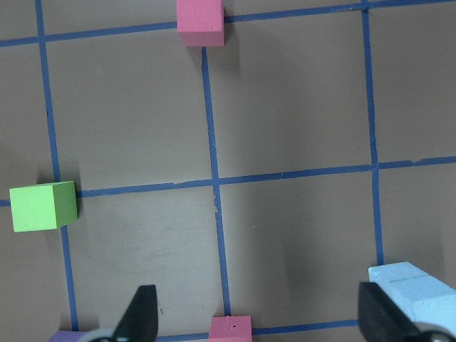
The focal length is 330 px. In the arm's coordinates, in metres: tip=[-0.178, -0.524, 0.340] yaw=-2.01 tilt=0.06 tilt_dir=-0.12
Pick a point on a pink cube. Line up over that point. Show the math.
Pink cube: at (200, 17)
Spot straight below the gripper: (242, 199)
Error right in the picture: about -0.056 m
Error up in the picture: about 0.249 m
Picture right, in the arm's axes = (cos(yaw), sin(yaw)) = (cos(-2.01), sin(-2.01)) = (-0.425, -0.905)
Picture up, in the arm's axes = (-sin(yaw), cos(yaw)) = (0.905, -0.425)
Move = error right * picture right + error up * picture up = -0.056 * (-0.425, -0.905) + 0.249 * (0.905, -0.425) = (0.249, -0.055) m
Target = tip + move = (-0.178, -0.524) + (0.249, -0.055) = (0.071, -0.579) m
Distance to move = sqrt(0.249^2 + (-0.055)^2) = 0.255 m
Lined up before the move (within 0.02 m)? 0.255 >= 0.02, so no
